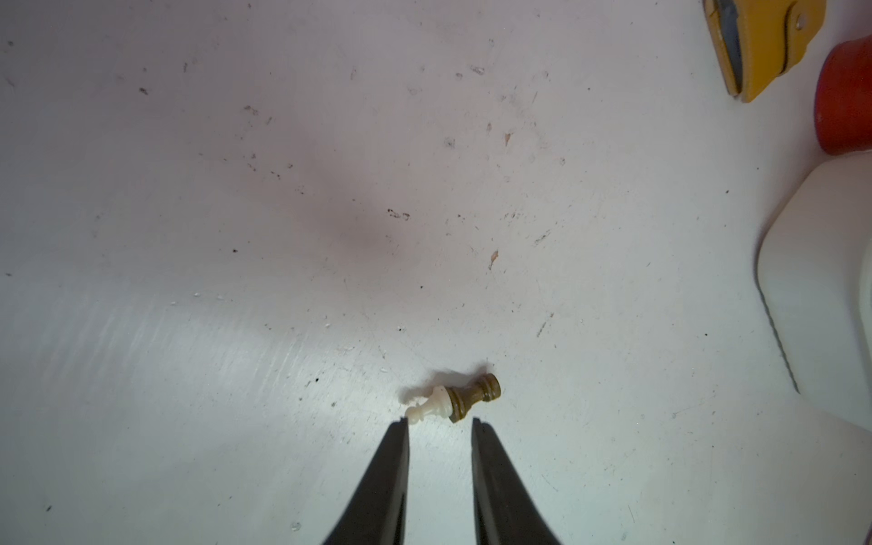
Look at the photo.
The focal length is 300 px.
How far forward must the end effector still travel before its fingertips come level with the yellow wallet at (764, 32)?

I'd say 191 mm.

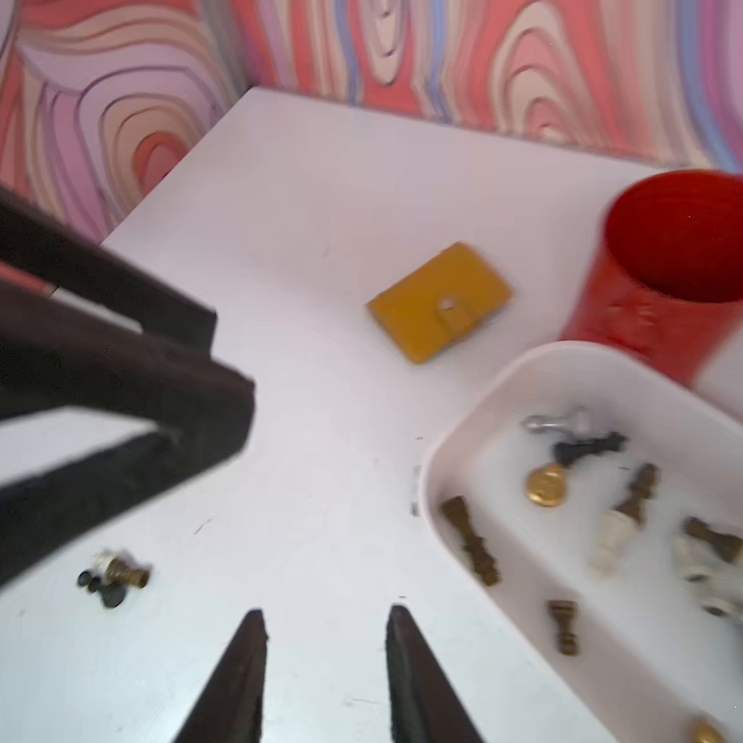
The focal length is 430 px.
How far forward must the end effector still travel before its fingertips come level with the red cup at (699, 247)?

I'd say 231 mm.

